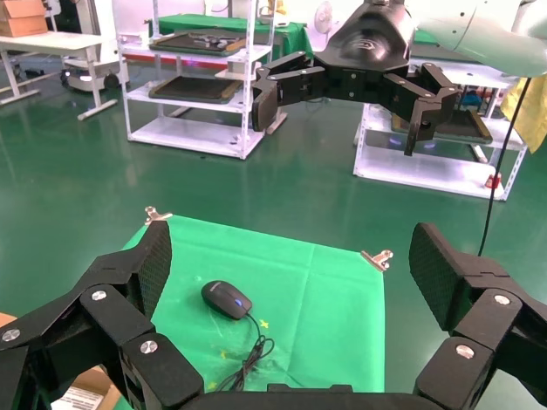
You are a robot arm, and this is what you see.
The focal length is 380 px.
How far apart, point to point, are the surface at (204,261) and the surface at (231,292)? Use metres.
0.137 m
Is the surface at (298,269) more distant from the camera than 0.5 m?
yes
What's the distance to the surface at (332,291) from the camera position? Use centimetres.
78.2 cm
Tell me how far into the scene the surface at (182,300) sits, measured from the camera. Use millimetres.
739 mm
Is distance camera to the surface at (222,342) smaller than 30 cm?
no
